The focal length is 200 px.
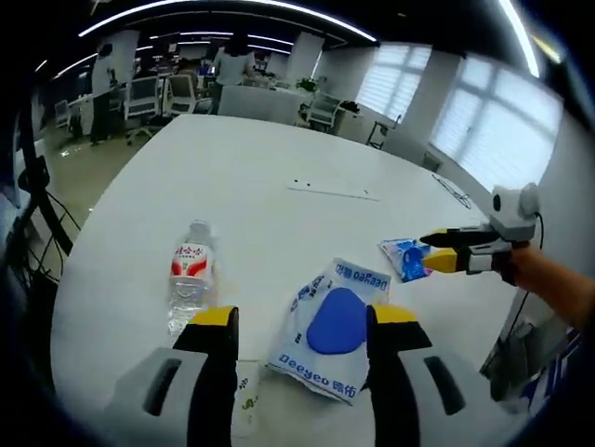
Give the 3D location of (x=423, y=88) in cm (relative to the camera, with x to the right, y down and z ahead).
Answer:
(193.6, -212.7, 215.2)

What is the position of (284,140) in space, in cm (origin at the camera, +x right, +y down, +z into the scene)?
(-7.1, -32.4, 73.1)

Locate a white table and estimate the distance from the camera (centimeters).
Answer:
(280, 168), 53.4 centimeters

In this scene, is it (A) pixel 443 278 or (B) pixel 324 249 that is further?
(A) pixel 443 278

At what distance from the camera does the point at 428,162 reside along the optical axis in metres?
2.10

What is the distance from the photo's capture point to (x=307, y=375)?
0.15 m

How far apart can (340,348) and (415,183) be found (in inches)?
36.65

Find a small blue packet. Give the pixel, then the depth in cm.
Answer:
(406, 258), 37.9 cm

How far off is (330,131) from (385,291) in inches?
134.90

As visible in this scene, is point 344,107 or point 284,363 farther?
point 344,107

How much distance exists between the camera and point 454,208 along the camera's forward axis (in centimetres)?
86.4

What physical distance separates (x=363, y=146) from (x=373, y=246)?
0.87 metres

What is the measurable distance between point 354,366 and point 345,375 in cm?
1.8

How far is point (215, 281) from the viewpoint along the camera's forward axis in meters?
0.24

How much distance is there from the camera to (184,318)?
6.43 inches

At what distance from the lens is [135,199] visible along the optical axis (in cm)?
28.5

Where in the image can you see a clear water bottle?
(191, 275)

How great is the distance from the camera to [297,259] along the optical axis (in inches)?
12.35

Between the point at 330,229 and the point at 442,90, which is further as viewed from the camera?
the point at 442,90

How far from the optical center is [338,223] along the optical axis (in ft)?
1.37

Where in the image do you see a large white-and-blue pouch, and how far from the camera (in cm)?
(333, 325), 21.8 cm
